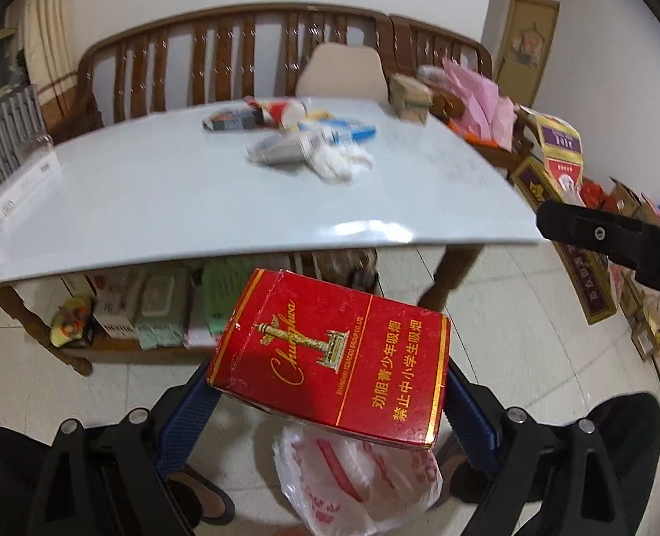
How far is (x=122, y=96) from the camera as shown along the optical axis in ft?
3.07

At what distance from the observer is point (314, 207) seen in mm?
271

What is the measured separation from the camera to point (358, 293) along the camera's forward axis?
0.11 metres

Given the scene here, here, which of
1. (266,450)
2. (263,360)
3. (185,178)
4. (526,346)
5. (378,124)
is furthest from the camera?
(526,346)

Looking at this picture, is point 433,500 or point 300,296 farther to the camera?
point 433,500

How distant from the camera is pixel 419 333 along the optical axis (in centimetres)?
10.0

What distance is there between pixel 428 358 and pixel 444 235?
0.671ft

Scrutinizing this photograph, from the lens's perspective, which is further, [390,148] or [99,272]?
[390,148]

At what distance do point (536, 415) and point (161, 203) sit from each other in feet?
3.42

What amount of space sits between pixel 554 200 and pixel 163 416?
18.0 centimetres

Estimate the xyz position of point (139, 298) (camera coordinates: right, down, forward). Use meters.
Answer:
(-0.388, 0.058, 0.471)

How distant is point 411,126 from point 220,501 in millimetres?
859

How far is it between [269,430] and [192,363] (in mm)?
272

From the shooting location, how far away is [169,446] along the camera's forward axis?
60 mm

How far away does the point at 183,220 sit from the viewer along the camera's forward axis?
0.807 feet

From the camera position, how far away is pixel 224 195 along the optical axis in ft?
0.90

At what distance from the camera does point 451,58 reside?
1190mm

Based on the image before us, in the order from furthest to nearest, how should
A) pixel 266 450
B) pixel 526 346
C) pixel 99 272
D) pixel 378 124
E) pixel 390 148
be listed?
pixel 526 346 > pixel 266 450 > pixel 378 124 > pixel 390 148 > pixel 99 272

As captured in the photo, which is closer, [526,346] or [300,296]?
[300,296]

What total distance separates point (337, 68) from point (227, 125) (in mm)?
951

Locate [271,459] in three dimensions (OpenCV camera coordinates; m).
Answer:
(-0.133, 0.432, 0.516)

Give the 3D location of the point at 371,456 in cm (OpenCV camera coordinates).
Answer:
(9.2, 41.4, 50.8)

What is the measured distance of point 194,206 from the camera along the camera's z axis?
0.26 meters
